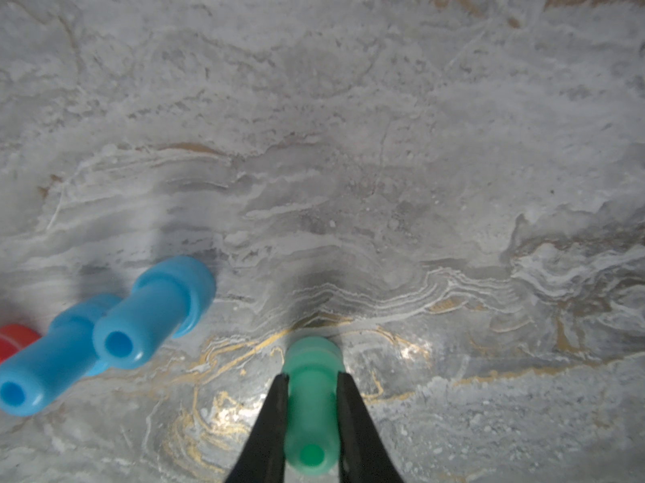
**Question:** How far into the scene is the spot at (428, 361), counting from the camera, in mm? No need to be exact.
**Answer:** 120

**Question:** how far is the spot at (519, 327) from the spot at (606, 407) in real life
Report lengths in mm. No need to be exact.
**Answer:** 57

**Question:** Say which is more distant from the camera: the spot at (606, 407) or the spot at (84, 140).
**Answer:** spot at (606, 407)

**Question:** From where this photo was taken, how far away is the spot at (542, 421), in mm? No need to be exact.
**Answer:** 127

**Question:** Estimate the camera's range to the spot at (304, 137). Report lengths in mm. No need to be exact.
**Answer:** 99

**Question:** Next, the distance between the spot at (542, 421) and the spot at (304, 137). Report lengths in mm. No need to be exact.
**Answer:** 156

